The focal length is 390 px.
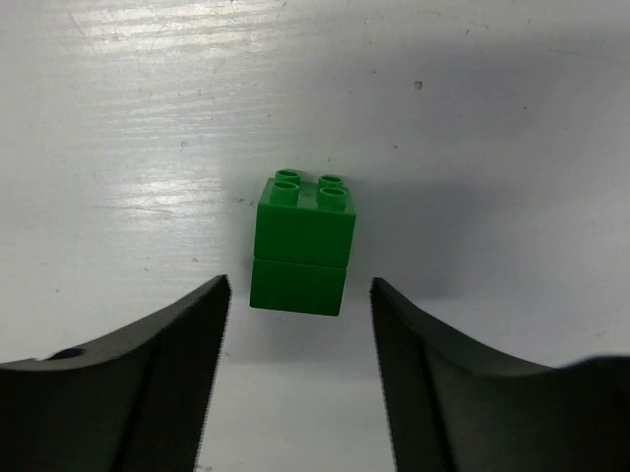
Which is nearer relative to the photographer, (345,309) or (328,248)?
(328,248)

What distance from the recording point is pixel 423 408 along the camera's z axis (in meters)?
0.08

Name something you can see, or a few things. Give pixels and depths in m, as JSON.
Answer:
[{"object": "green brick", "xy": [302, 246], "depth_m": 0.125}]

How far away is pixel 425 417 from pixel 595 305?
0.460ft

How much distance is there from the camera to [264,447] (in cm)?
20.9

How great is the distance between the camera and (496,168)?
14.6 cm

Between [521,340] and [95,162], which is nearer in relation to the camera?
[95,162]

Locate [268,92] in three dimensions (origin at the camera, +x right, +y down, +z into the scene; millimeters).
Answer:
(-16, -51, 136)

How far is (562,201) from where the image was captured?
151 millimetres

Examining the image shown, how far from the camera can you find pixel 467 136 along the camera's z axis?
5.57 inches

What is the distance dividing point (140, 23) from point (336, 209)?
0.09 meters

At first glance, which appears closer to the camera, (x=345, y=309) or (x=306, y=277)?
(x=306, y=277)

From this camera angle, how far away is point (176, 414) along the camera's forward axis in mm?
93

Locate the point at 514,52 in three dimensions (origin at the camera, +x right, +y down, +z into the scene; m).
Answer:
(0.069, -0.064, 0.130)

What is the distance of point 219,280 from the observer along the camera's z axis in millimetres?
139

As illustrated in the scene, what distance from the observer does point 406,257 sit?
16.2cm

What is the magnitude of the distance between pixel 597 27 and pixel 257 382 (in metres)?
0.20

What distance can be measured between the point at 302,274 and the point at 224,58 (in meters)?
0.08
